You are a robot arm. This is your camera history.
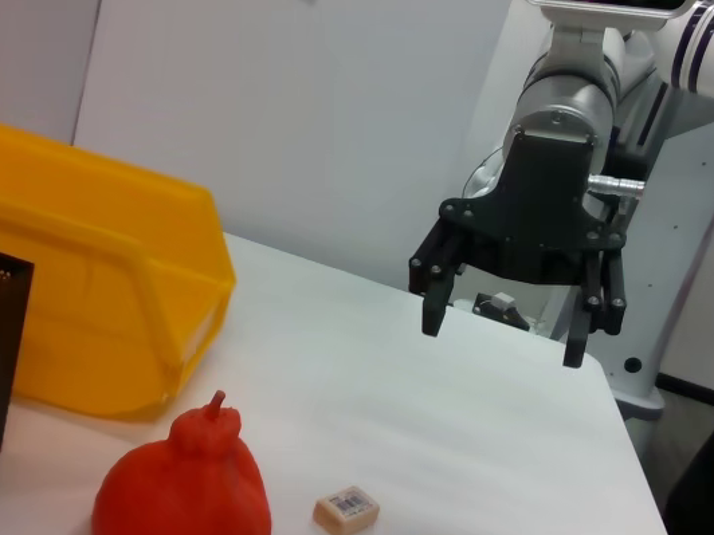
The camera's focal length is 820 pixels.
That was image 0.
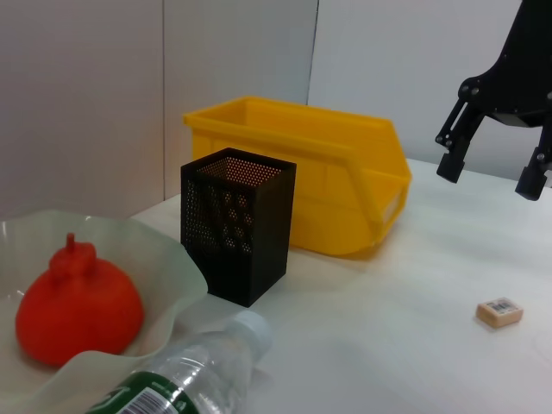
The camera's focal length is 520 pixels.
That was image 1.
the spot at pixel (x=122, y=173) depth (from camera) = 554 mm
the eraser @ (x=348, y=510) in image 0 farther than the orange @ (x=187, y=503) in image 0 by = 94 mm
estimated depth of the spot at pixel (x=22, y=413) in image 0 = 470 mm
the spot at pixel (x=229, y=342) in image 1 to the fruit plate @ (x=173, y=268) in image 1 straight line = 99 mm
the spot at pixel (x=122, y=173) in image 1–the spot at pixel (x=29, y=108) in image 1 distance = 133 mm
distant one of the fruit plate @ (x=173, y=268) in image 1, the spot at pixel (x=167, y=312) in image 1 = The fruit plate @ (x=173, y=268) in image 1
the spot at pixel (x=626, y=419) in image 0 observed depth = 2140 mm
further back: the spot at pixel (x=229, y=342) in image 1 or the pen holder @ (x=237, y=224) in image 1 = The pen holder @ (x=237, y=224) in image 1
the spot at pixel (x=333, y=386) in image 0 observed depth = 608 mm
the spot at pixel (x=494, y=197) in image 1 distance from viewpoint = 722 mm
